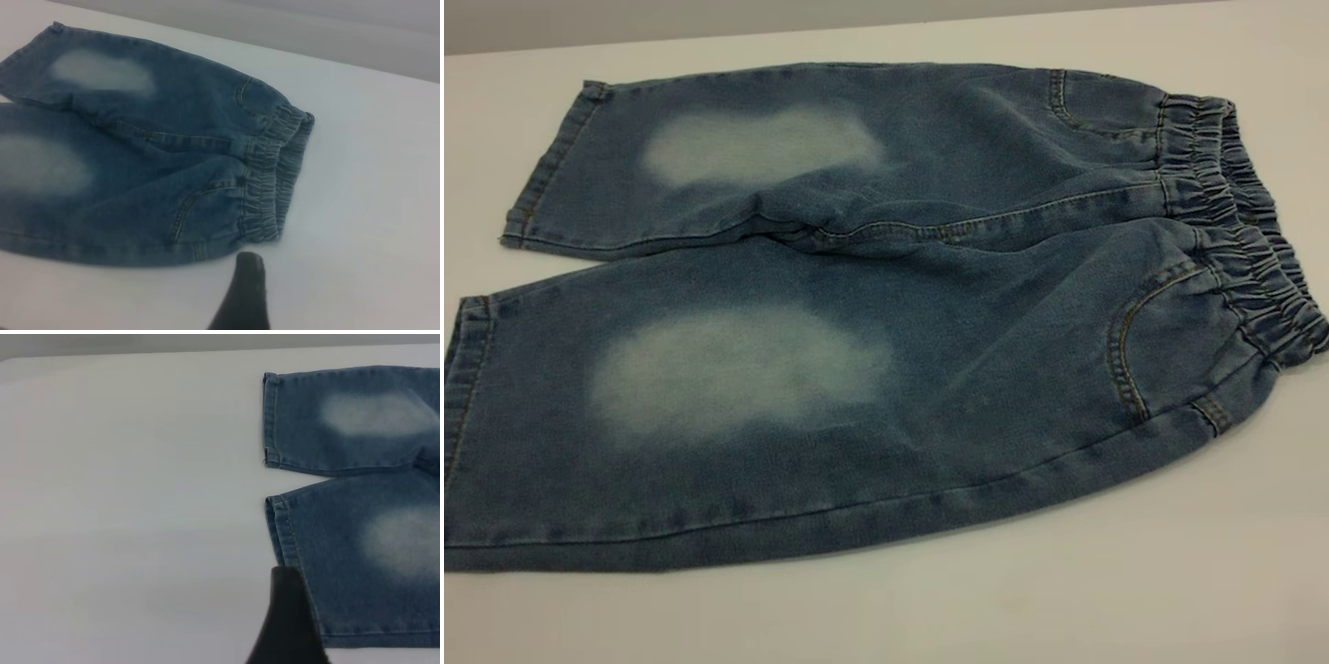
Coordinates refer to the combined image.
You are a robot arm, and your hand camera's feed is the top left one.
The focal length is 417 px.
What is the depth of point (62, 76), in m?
0.663
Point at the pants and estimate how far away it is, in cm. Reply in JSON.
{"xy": [137, 165], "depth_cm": 53.9}
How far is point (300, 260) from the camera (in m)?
0.473
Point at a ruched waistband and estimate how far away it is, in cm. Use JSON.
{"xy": [264, 182], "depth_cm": 51.0}
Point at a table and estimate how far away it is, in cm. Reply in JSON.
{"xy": [371, 205], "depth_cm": 52.4}
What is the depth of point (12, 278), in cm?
44.6
